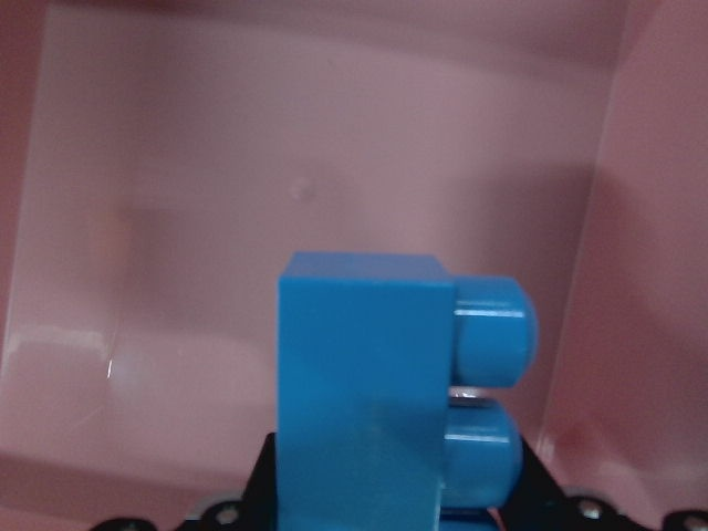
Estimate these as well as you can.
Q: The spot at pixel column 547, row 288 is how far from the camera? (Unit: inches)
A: 7 in
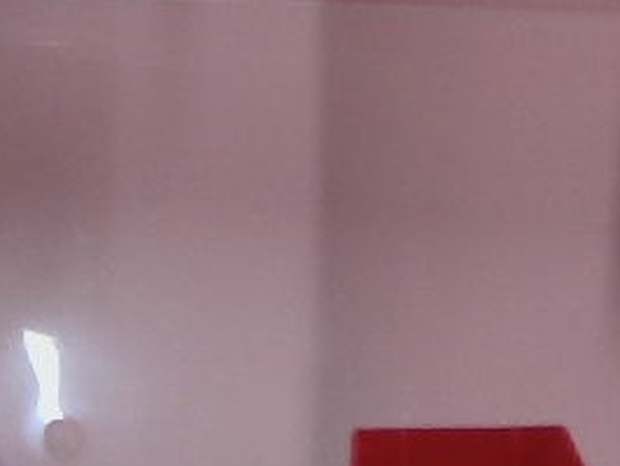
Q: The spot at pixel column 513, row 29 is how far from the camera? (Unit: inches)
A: 10 in
